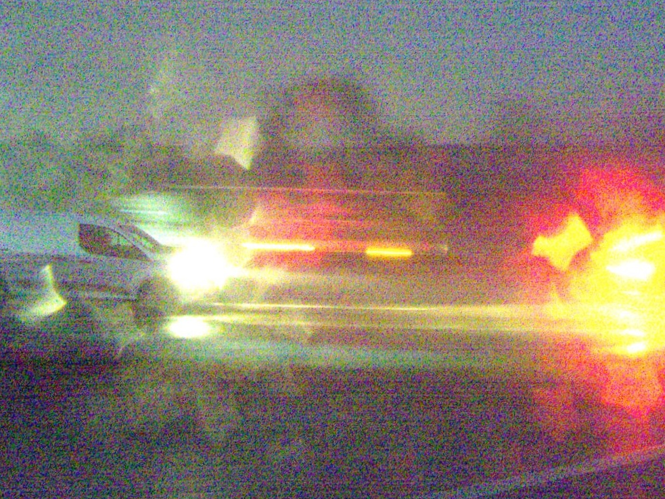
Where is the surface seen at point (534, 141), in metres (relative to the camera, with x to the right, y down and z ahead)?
(19.76, -10.09, 64.14)

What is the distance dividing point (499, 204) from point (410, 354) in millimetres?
55037

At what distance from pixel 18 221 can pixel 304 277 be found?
12367 mm

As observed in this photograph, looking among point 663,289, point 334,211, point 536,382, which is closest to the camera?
point 536,382

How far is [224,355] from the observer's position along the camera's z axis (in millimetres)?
7454

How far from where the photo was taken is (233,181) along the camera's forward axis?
36124 millimetres

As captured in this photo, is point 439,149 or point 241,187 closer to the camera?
point 241,187

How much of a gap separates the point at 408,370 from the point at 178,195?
101 feet

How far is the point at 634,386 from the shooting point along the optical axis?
6.51 m

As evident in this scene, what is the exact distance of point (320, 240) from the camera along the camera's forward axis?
94.0ft

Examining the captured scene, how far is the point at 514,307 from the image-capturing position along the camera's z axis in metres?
14.9

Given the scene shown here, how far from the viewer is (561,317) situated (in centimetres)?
1216

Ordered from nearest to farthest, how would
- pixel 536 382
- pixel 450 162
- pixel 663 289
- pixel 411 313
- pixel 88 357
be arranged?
pixel 536 382 < pixel 88 357 < pixel 411 313 < pixel 663 289 < pixel 450 162

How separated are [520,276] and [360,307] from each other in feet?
40.4

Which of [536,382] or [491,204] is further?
[491,204]

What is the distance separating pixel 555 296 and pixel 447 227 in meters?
19.3

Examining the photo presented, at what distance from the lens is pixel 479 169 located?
66.2 m

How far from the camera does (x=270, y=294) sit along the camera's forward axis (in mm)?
16667

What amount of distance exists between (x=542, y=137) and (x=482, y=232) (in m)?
12.7

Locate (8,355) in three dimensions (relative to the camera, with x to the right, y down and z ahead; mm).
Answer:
(-3301, 1043, 7017)

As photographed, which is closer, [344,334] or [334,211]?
[344,334]

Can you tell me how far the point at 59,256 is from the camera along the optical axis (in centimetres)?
1258

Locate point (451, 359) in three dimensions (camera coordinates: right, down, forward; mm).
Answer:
(1338, 1173, 7385)
